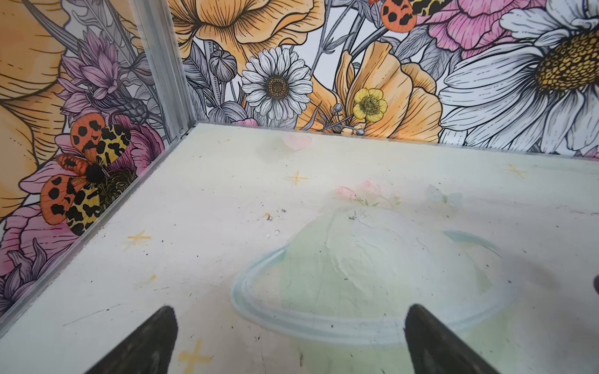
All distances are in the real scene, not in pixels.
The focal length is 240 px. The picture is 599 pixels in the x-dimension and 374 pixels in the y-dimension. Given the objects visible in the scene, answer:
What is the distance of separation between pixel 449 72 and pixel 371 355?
395 mm

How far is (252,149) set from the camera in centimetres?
37.7

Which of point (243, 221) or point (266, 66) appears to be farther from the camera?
point (266, 66)

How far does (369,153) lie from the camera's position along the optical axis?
1.258 ft

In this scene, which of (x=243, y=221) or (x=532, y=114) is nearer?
(x=243, y=221)

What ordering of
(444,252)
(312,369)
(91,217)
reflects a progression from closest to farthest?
(312,369) → (444,252) → (91,217)

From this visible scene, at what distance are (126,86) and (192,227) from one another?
245mm

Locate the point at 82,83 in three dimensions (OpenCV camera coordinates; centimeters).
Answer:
(-26.6, -11.8, 27.9)

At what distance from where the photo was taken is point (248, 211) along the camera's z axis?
28.0cm

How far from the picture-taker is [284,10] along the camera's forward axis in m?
0.357

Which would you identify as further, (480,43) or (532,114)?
(532,114)

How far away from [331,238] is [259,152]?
185 millimetres

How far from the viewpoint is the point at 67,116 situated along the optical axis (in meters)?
0.267

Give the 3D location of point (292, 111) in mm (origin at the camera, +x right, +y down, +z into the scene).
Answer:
(-15, -136, 451)

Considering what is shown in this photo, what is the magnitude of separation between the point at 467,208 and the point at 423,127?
18.8 centimetres

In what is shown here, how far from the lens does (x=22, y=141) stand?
227 millimetres

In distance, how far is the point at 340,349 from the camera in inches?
7.13

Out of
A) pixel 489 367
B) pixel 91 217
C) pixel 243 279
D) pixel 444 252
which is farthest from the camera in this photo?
pixel 91 217

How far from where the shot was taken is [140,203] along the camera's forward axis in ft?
0.920

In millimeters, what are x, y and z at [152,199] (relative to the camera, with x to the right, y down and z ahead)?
(-183, 15, 287)

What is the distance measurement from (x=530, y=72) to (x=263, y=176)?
0.427m

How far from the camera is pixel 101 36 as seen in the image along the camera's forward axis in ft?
0.978

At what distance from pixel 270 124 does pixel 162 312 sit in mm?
418
